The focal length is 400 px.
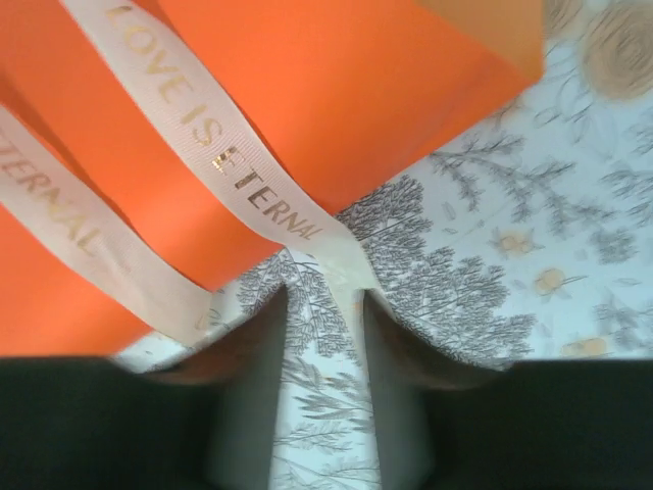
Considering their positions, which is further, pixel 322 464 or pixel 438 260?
pixel 322 464

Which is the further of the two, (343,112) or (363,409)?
(363,409)

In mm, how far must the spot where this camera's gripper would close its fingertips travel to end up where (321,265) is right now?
49

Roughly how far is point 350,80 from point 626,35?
12.6 centimetres

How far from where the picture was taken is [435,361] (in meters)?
0.08

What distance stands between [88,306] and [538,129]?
0.676ft

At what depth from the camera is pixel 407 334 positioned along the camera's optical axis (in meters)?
0.10

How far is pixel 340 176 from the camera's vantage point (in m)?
0.15

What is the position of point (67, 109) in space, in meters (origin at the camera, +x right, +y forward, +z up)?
(-0.092, 0.141, 0.047)

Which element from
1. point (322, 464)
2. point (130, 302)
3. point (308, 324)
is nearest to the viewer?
point (130, 302)

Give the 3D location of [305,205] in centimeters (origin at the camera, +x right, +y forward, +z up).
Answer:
(-0.9, 14.9, 1.4)

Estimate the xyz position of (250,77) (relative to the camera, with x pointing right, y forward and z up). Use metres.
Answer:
(-0.025, 0.128, 0.053)

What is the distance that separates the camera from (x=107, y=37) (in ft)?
0.40

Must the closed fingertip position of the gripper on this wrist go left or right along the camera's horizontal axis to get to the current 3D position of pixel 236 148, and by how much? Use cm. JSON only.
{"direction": "left", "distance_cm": 2.9}

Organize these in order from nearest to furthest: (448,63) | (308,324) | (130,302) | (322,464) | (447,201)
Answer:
(448,63)
(130,302)
(447,201)
(308,324)
(322,464)

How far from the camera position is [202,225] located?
0.15 meters

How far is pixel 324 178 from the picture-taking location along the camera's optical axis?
14.7 centimetres

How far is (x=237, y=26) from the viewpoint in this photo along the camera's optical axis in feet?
0.41

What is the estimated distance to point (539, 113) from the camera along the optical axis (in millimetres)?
173

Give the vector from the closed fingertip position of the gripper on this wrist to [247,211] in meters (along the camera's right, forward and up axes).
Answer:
(-0.027, -0.005, 0.030)

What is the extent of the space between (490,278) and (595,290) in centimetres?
5.4

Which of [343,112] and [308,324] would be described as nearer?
[343,112]

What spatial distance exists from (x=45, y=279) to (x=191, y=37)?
114mm

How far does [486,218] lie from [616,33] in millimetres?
90

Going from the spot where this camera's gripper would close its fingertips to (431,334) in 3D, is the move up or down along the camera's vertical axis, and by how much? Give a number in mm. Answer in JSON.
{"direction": "down", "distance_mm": 28}

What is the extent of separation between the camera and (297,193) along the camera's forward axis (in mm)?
144

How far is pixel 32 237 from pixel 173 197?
2.59 inches
